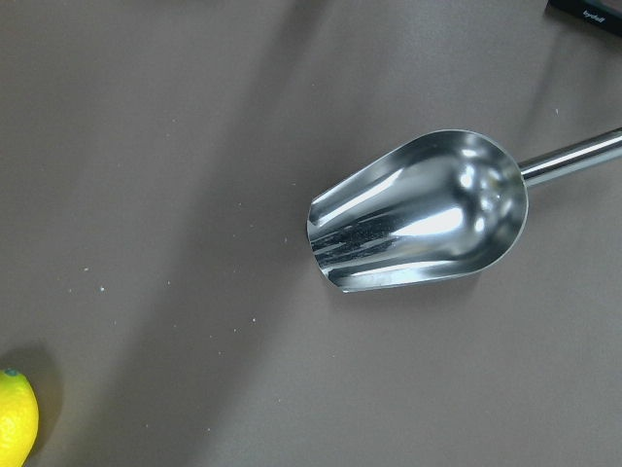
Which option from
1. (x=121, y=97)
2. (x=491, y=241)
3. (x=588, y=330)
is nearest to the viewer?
(x=491, y=241)

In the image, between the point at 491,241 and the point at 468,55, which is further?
the point at 468,55

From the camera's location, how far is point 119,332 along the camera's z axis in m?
0.337

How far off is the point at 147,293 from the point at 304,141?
0.165m

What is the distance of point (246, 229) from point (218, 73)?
122 mm

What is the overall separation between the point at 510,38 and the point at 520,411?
10.88 inches

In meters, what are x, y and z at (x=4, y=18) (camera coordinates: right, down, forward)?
(-0.245, -0.169, 0.354)

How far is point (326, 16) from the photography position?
0.346 meters

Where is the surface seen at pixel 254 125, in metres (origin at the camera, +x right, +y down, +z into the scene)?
(-0.044, -0.081, 0.342)

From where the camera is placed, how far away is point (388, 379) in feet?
1.075

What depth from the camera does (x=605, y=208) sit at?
330 mm

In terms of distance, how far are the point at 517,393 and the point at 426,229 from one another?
0.138 meters

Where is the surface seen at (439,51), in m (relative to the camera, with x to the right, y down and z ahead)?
(0.097, -0.137, 0.341)

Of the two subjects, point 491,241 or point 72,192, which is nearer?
point 491,241

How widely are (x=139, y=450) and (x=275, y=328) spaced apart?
13.5 centimetres

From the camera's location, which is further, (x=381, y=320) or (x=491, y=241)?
(x=381, y=320)

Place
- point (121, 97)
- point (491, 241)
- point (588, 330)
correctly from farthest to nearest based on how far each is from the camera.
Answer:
point (121, 97), point (588, 330), point (491, 241)

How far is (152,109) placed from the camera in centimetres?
34.6

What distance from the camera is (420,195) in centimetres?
30.9

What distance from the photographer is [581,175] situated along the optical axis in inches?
13.07

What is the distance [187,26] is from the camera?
1.145 feet

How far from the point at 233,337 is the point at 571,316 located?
0.248m

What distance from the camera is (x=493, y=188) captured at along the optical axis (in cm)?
30.0
